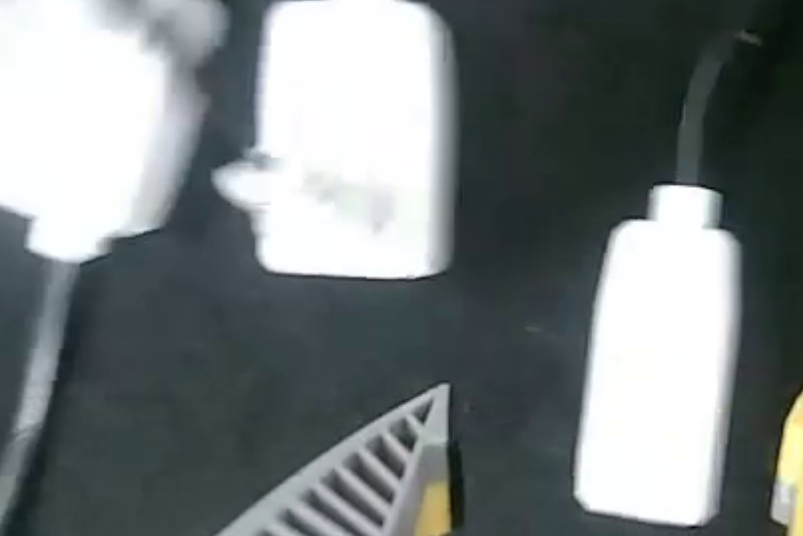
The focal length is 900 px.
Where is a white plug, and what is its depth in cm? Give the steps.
Pixel: (670, 309)
Opposite edges: (642, 519), (683, 186)
Apparent size = sqrt((683 - 642)^2 + (519 - 186)^2) = 336 px
Physical size: about 5.5 cm
Depth = focal length * physical size / apparent size = 900 * 5.5 / 336 = 14.7 cm
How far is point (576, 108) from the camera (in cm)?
17.5
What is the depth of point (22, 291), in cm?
18.7
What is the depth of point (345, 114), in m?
0.159
